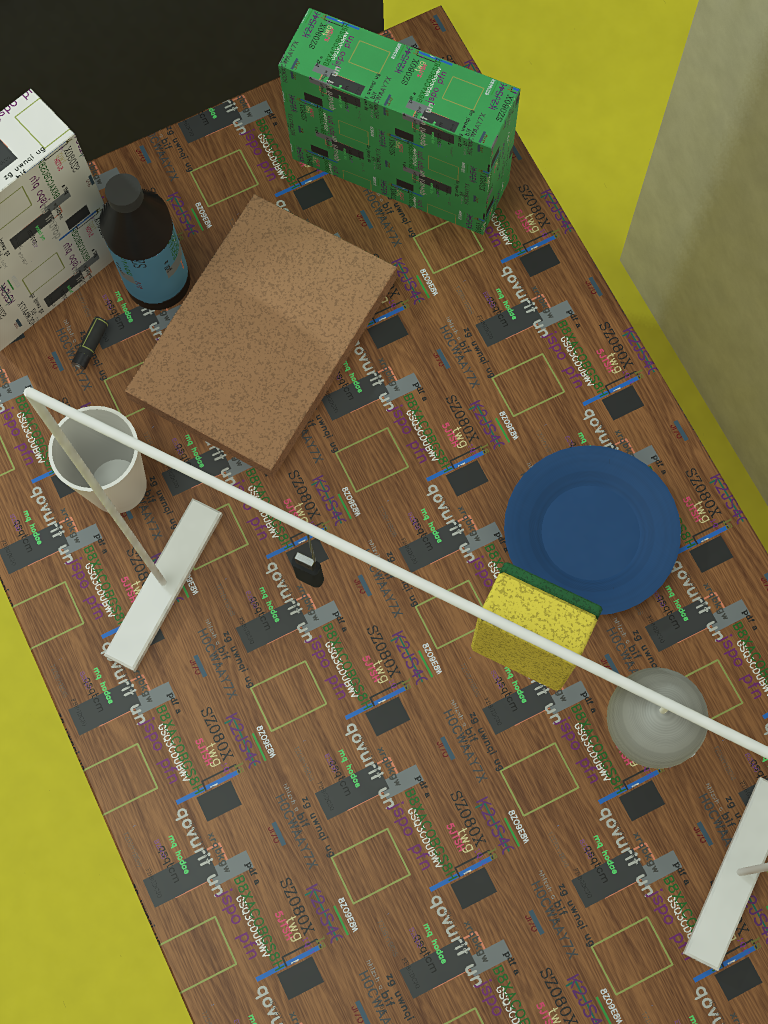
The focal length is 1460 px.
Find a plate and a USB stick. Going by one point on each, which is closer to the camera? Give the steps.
Plate: at (594, 526), depth ≈ 130.0 cm
USB stick: at (307, 570), depth ≈ 89.3 cm
Comparison: 89.3 < 130.0
Closer to the camera: USB stick
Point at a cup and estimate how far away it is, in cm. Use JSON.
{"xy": [101, 460], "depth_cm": 131.9}
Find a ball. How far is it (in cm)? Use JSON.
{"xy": [653, 727], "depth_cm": 79.8}
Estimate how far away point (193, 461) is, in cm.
132.9
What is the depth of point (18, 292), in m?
1.307
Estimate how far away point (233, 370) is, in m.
1.328
